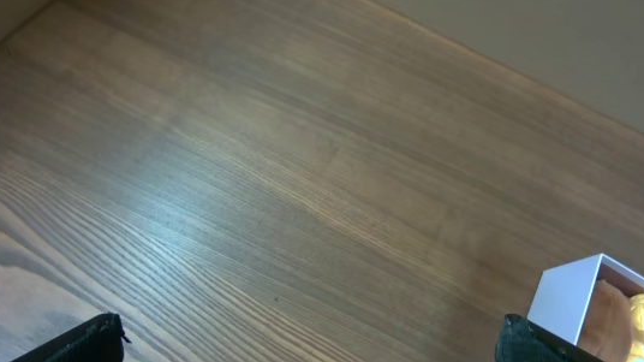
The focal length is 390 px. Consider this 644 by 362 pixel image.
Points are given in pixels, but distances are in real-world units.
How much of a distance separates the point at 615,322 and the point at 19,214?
2.122ft

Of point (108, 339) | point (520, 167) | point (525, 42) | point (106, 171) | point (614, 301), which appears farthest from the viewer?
point (525, 42)

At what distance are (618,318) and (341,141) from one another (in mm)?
361

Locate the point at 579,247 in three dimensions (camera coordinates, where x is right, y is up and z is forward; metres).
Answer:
(0.340, -0.087, 0.515)

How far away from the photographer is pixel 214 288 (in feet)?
1.398

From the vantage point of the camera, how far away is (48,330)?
385 millimetres

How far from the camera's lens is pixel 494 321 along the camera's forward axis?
455mm

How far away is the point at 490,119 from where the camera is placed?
0.588 metres

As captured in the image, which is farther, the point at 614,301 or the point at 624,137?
the point at 624,137

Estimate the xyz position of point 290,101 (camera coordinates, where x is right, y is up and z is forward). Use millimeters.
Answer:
(-45, 111, 551)

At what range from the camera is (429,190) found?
0.520 meters

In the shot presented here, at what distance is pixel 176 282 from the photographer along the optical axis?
0.423 metres

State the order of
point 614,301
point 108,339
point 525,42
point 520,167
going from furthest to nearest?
point 525,42, point 520,167, point 614,301, point 108,339

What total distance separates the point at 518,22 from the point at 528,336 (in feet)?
2.015

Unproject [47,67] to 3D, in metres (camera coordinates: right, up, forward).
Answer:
(-0.371, 0.153, 0.520)

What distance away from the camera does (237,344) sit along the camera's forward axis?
0.404 meters

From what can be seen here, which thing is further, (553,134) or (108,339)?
(553,134)

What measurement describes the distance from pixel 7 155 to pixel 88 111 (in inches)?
4.13

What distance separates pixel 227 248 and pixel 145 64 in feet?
0.963

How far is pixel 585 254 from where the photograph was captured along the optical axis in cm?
51.1

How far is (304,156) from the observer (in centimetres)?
51.5

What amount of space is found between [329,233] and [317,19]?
14.01 inches

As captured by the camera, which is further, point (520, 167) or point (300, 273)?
point (520, 167)
